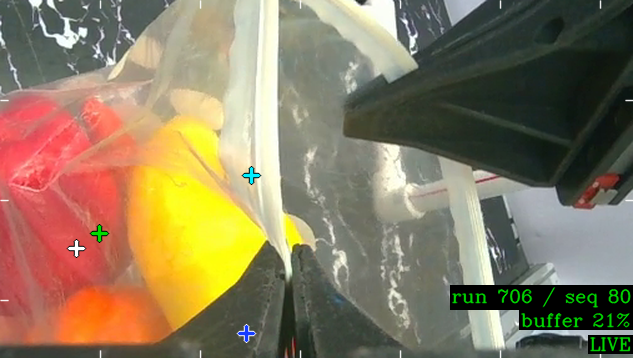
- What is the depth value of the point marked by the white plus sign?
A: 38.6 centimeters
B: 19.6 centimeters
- B
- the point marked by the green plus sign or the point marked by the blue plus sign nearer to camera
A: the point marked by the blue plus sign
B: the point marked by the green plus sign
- A
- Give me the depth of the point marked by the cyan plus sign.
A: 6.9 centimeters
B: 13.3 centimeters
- B
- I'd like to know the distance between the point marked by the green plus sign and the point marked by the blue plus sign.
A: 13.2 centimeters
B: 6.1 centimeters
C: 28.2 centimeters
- A
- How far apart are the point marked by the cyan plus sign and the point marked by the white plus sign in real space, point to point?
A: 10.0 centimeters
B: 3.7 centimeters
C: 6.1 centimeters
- A
